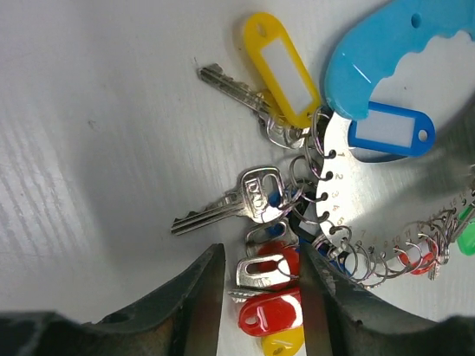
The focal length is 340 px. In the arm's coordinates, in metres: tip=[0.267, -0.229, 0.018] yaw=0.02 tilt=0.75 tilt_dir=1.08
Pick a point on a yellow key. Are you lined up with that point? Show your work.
Yellow key: pixel (272, 52)
Spot straight below the gripper: (255, 247)
Gap right in the image ≈ 0.007 m
Gap up in the image ≈ 0.082 m
Image right, in the arm's axes = (cos(yaw), sin(yaw)) = (cos(0.02), sin(0.02)) = (1.000, 0.020)
Image up, in the arm's axes = (-sin(yaw), cos(yaw)) = (-0.020, 1.000)
Move = gap right × image right + gap up × image up = 0.007 × (1.000, 0.020) + 0.082 × (-0.020, 1.000) = (0.005, 0.082) m
Target = tip + move = (0.267, -0.229) + (0.005, 0.082) = (0.272, -0.147) m
Distance to move = √(0.005² + 0.082²) = 0.082 m
Lined up (within 0.02 m)? 0.082 ≥ 0.02, so no
